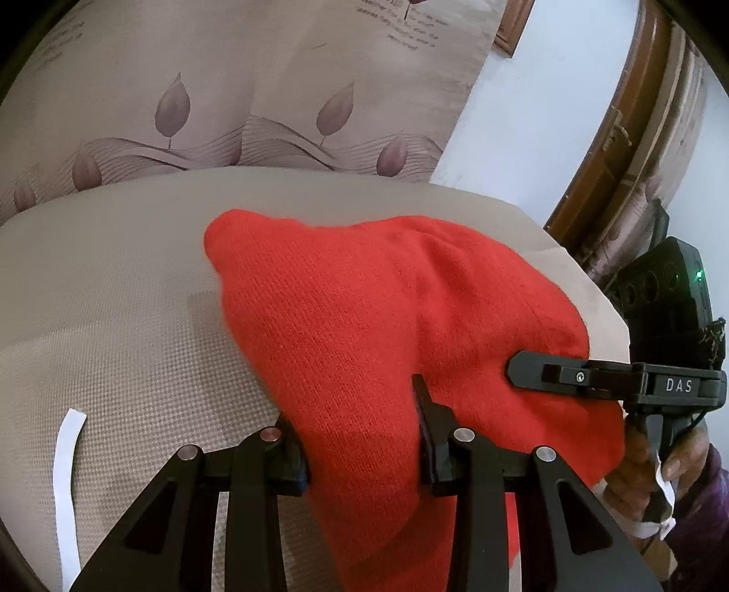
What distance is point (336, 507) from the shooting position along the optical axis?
7.0 cm

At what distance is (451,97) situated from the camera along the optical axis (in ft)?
1.206

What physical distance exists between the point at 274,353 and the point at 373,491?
54 millimetres

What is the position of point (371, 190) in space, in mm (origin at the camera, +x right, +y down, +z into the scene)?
(8, -175, 400)

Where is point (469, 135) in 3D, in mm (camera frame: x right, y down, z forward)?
(205, -335, 450)

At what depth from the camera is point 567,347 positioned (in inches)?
5.14

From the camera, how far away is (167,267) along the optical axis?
0.639 ft

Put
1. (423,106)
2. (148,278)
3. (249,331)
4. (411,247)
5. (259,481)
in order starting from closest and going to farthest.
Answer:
1. (259,481)
2. (249,331)
3. (411,247)
4. (148,278)
5. (423,106)

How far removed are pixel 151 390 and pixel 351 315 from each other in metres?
0.143

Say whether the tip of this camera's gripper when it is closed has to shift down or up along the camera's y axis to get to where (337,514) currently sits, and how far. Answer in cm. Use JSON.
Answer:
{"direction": "down", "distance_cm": 3.2}

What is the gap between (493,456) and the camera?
0.066 metres

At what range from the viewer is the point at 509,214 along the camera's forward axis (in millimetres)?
565

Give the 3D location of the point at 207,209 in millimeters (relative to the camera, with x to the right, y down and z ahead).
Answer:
(-176, -106, 261)

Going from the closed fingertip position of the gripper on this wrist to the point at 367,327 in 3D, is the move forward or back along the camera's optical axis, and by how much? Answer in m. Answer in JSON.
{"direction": "back", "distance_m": 0.034}

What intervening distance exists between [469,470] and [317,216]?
0.297 meters

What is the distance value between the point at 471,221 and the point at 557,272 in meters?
0.199

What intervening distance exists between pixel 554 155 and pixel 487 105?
0.317 metres

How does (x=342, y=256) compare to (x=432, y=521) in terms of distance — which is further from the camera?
(x=342, y=256)

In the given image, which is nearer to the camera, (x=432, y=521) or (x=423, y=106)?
(x=432, y=521)

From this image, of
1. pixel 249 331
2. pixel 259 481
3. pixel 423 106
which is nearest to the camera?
pixel 259 481

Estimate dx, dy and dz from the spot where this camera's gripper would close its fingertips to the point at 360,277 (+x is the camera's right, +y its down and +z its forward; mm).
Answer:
(-2, -45, -26)

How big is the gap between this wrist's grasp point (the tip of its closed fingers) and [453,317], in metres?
0.052

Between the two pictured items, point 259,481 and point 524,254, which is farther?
point 524,254

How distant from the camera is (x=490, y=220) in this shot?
481 mm

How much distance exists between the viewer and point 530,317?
0.131m

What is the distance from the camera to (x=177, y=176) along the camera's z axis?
0.295 meters

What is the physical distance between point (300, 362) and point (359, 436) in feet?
0.097
